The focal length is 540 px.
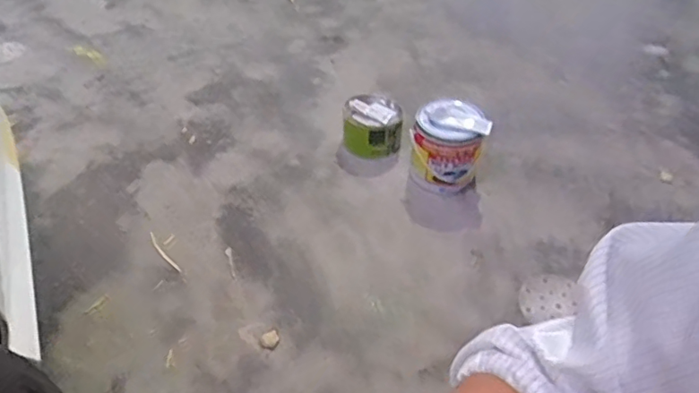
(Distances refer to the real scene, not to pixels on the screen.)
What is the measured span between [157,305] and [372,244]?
1.493ft

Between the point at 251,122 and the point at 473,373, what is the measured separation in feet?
4.053

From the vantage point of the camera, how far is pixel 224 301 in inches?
41.70

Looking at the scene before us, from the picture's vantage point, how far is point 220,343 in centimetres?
98.4

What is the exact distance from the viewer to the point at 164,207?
122.1 cm

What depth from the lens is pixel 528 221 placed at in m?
1.226

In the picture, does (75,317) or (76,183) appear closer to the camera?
(75,317)

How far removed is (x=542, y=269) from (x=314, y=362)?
51.7 centimetres

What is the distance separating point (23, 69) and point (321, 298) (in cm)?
132.9

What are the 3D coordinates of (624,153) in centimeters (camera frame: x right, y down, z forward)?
(73.2, -11.5, 146.6)

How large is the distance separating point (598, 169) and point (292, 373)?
926 mm

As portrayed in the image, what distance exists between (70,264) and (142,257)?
0.470ft

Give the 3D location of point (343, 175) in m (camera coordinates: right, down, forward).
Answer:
(-0.015, -0.053, 1.330)

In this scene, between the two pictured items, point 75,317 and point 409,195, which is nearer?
point 75,317

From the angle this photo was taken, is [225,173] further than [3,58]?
No

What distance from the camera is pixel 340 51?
171.6cm

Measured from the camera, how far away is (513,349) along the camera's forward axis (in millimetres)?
356

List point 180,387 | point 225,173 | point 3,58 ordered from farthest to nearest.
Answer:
point 3,58
point 225,173
point 180,387

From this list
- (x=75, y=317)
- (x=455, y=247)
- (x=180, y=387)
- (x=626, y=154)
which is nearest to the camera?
(x=180, y=387)

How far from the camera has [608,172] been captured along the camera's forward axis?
1377mm

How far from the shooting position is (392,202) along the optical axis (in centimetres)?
126.3

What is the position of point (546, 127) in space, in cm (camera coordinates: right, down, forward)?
(54.2, -19.1, 150.6)

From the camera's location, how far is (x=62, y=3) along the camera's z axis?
193.1cm
